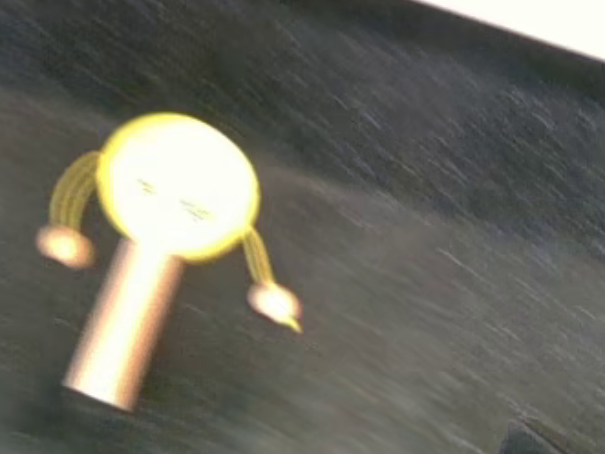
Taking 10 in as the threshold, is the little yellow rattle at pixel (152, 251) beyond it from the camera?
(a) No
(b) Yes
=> a
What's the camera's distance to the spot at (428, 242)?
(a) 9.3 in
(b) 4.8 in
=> a
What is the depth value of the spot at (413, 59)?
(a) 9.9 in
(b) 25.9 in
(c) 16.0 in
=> a
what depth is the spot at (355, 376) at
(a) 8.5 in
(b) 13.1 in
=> a
